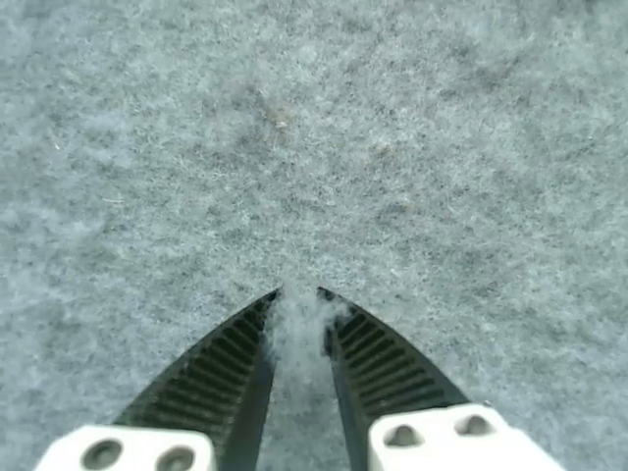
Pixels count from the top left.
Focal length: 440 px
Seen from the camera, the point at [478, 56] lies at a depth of 14.6 cm.
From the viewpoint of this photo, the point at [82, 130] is 14.6 cm away.
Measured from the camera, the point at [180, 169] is 14.4 cm away.
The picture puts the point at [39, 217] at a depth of 14.3 cm.
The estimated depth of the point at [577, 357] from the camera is 13.5 cm.
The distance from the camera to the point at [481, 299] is 13.7 cm.
